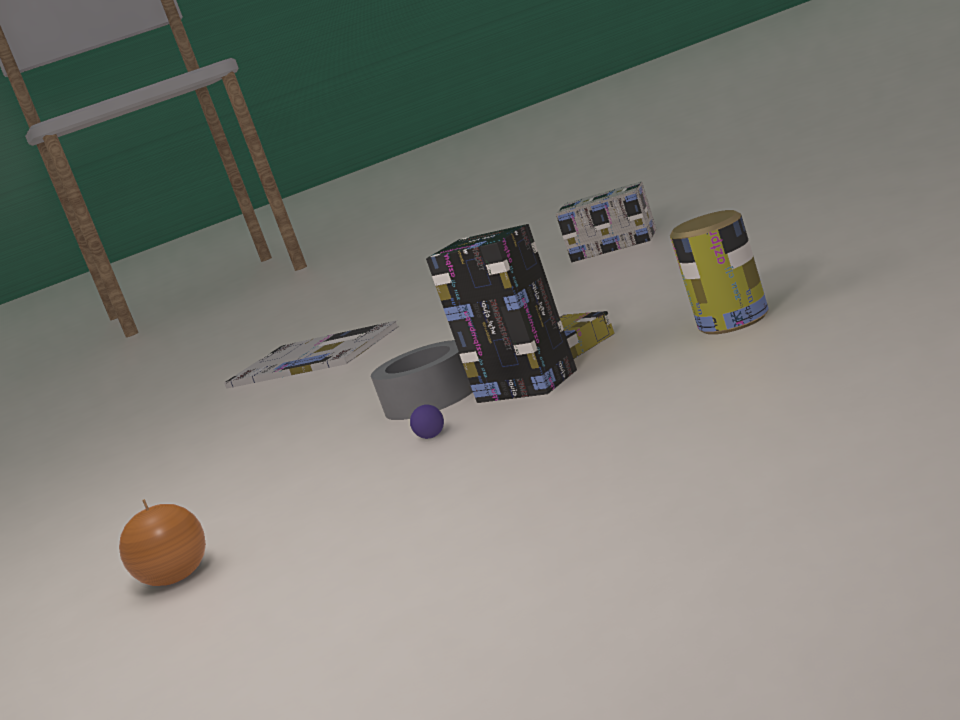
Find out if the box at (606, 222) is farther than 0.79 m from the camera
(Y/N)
Y

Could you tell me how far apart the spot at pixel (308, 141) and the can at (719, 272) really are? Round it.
About 3.6 m

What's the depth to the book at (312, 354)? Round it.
About 1.9 m

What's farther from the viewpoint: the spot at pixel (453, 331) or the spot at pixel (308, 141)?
The spot at pixel (308, 141)

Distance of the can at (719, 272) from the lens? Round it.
About 1.3 m

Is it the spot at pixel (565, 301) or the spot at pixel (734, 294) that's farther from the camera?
The spot at pixel (565, 301)

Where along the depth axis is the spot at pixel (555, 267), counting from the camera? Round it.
About 1.9 m

